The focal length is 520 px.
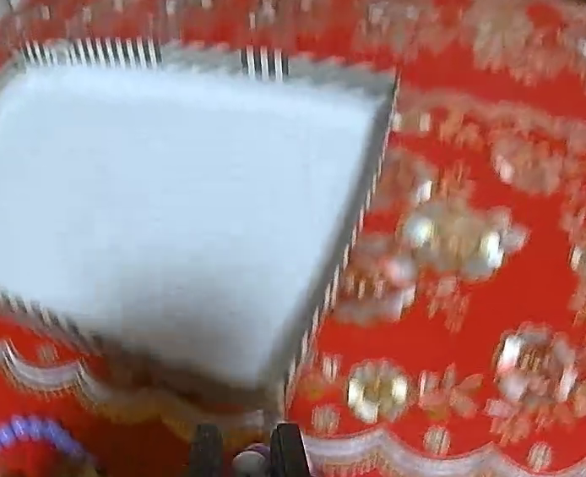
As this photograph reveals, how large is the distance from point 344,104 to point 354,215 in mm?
101

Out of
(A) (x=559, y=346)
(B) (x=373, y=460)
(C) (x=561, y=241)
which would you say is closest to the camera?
(B) (x=373, y=460)

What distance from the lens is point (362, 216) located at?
29.2 cm

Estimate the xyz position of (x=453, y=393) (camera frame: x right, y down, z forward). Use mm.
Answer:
(76, 69, 226)

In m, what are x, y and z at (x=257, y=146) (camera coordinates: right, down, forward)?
(-0.022, -0.059, 0.331)

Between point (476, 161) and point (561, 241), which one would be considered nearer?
point (561, 241)

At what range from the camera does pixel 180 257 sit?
278 millimetres

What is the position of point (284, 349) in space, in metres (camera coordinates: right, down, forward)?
(-0.004, 0.052, 0.240)

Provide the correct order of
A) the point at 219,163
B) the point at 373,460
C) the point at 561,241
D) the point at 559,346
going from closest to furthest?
the point at 373,460 → the point at 559,346 → the point at 561,241 → the point at 219,163

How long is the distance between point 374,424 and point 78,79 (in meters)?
0.356

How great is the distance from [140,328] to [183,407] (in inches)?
1.90

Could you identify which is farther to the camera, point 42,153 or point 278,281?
point 42,153

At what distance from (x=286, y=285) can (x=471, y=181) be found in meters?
0.139

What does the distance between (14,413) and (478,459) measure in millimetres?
225

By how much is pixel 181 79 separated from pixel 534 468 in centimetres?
34.1

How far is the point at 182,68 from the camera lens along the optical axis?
1.216ft

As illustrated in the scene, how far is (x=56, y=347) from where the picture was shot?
0.248 m

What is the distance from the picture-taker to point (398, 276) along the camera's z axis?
10.58 inches

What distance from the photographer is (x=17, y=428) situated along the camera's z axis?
0.695 feet

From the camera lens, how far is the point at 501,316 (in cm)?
25.1

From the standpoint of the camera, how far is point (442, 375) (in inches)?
9.15

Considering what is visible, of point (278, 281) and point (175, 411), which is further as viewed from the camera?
point (278, 281)

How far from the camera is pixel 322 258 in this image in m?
0.274
